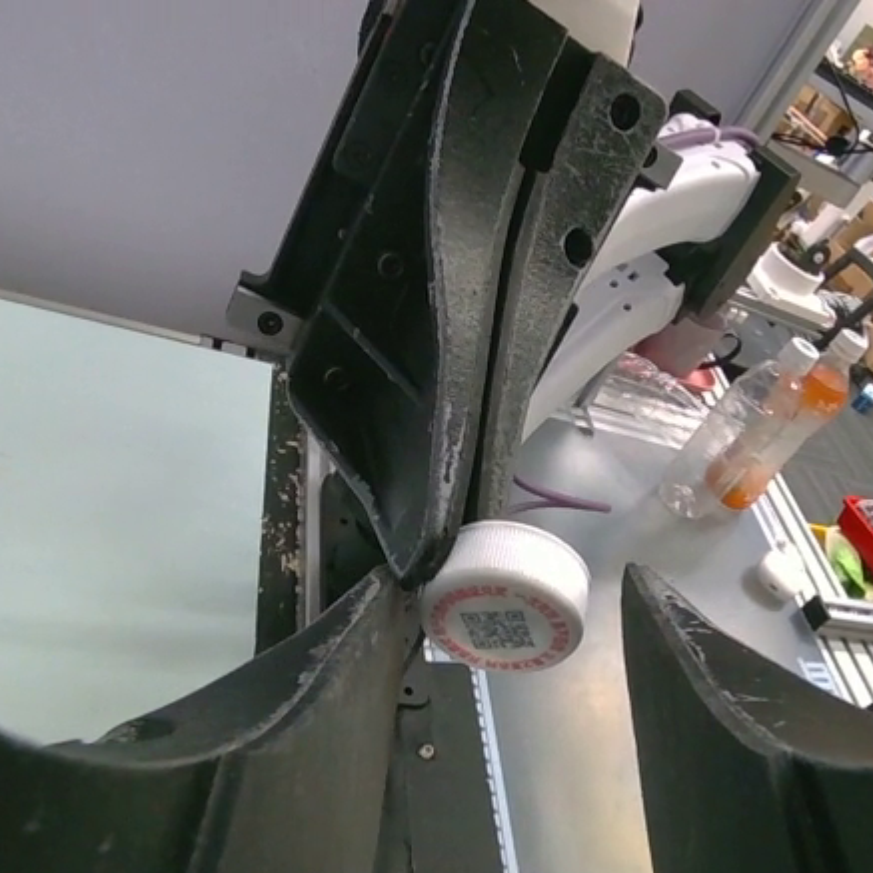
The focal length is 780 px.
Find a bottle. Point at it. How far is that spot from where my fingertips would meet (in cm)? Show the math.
Where the fingertips would meet: at (512, 578), depth ≈ 14.9 cm
Bottle: at (766, 390), depth ≈ 74.5 cm
Ahead = object depth − fingertip depth = 74.5 − 14.9 = 59.6 cm
Right of the fingertips ≈ 23.5 cm
Down from the fingertips ≈ -10.9 cm
Distance = √(ahead² + right² + down²) = √(59.6² + 23.5² + (-10.9)²) = 65.0 cm
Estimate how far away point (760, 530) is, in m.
0.864
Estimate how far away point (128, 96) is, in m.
0.590
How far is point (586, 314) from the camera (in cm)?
49.8
